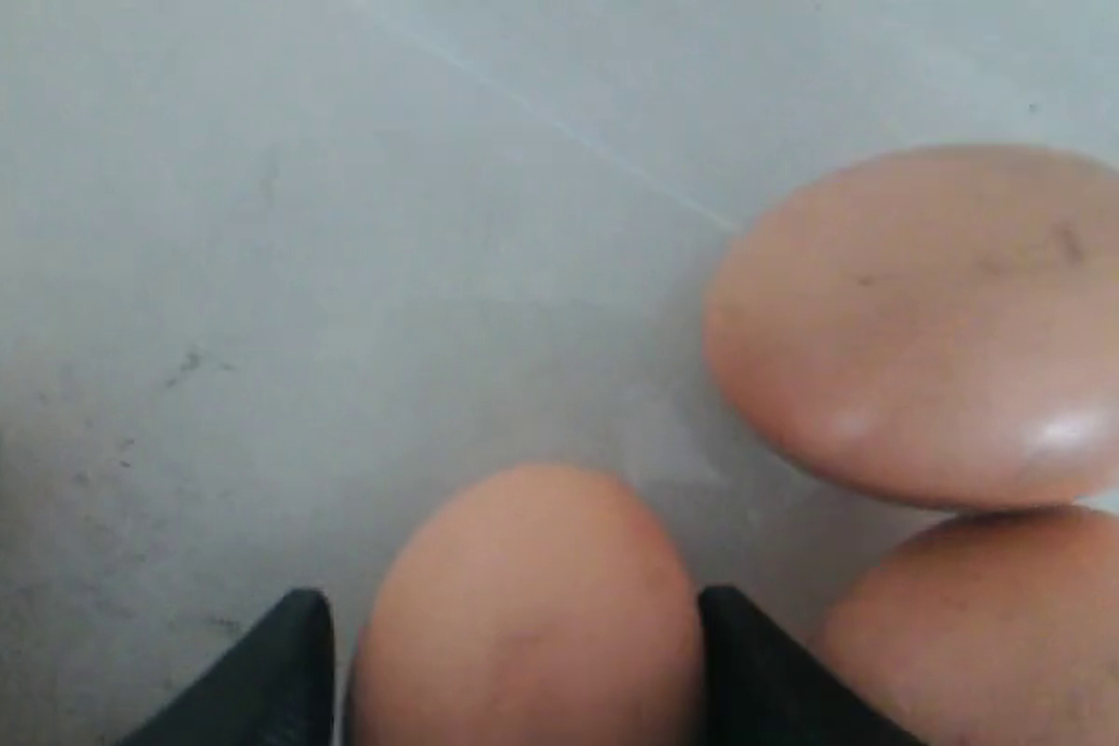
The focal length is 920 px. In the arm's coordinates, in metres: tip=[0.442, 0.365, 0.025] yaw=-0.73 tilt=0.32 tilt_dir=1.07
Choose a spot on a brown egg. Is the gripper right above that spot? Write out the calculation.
Brown egg: pixel (523, 692)
Spot straight below the gripper: (515, 654)
Offset right in the picture ≈ 0.002 m
Offset up in the picture ≈ 0.003 m
Picture right, in the arm's axes = (cos(yaw), sin(yaw)) = (cos(-0.73), sin(-0.73)) = (0.745, -0.667)
Picture up, in the arm's axes = (-sin(yaw), cos(yaw)) = (0.667, 0.745)
Move = offset right · picture right + offset up · picture up = 0.002 · (0.745, -0.667) + 0.003 · (0.667, 0.745) = (0.003, 0.001) m
New position = tip + move = (0.442, 0.365) + (0.003, 0.001) = (0.445, 0.366) m
Length of the move = √(0.003² + 0.001²) = 0.003 m
Lined up (within 0.02 m)? 0.003 < 0.02, so yes
